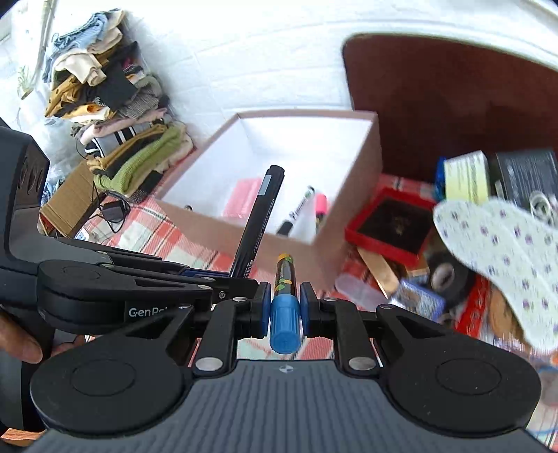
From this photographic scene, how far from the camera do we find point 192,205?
48.4 centimetres

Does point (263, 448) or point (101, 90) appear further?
point (101, 90)

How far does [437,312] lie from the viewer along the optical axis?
0.23 meters

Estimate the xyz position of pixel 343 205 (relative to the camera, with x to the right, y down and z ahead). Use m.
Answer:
(0.068, -0.023, 0.309)

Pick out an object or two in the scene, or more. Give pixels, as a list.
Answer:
- blue-capped chalk marker (284,278)

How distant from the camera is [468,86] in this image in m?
0.26

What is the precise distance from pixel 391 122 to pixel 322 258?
257mm

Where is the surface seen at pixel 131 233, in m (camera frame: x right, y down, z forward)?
(-0.393, 0.022, 0.575)

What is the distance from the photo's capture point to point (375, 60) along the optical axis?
0.31 metres

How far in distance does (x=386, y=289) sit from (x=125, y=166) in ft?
2.10

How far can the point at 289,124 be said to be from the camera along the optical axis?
0.49 metres

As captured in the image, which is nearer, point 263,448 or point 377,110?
point 263,448

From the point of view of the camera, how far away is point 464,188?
29.2 cm

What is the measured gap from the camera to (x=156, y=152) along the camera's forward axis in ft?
2.02

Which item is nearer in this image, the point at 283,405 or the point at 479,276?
the point at 283,405

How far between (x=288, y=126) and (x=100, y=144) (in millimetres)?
487

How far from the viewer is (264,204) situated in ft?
0.67

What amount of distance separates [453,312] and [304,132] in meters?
0.40
